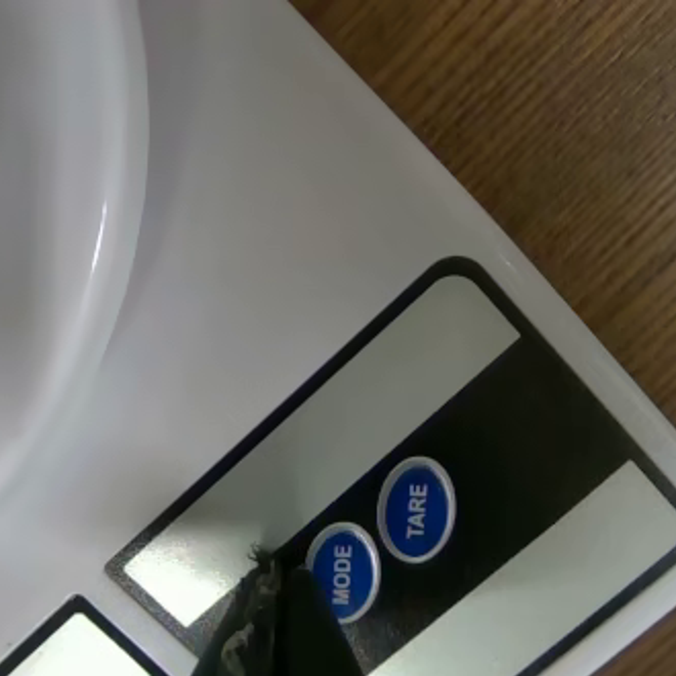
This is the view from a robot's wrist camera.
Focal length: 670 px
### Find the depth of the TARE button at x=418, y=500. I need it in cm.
About 9.5 centimeters.

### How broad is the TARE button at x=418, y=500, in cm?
About 1.1 centimeters.

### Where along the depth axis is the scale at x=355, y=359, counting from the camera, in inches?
About 3.6 inches.

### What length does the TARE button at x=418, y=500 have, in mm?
About 16 millimeters.

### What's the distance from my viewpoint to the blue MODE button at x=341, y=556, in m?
About 0.096 meters.

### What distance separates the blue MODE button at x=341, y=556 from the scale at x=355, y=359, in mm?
About 29 millimeters.

